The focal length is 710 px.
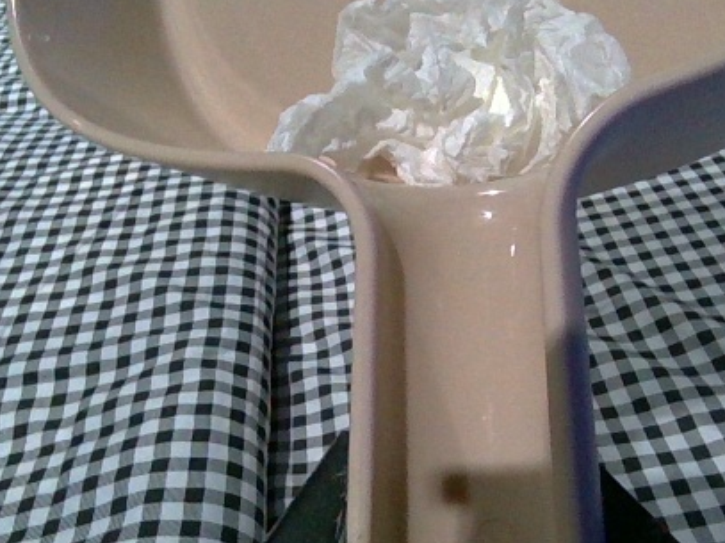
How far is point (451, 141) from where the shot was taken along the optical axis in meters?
0.143

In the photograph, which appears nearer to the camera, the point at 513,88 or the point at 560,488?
the point at 560,488

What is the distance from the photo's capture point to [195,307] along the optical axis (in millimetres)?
508

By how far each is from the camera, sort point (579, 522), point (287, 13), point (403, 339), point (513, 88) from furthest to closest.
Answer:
point (287, 13), point (513, 88), point (403, 339), point (579, 522)

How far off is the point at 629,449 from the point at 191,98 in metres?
0.341

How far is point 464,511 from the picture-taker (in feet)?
0.279

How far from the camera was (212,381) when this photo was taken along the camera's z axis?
450 mm

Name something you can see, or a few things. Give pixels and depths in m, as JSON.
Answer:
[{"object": "dustpan", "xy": [180, 31], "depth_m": 0.216}, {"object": "trash", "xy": [451, 84], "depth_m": 0.147}]

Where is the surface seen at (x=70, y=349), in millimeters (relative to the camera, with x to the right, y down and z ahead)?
(-202, 54, 496)

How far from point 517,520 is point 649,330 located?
44.7 centimetres

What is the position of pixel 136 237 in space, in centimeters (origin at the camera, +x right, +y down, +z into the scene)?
(-18.1, -2.7, 58.0)

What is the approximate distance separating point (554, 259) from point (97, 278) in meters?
0.511

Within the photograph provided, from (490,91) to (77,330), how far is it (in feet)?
1.433

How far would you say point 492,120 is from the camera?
139 millimetres

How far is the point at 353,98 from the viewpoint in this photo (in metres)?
0.156

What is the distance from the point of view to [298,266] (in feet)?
2.068

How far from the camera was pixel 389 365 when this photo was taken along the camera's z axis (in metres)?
0.092
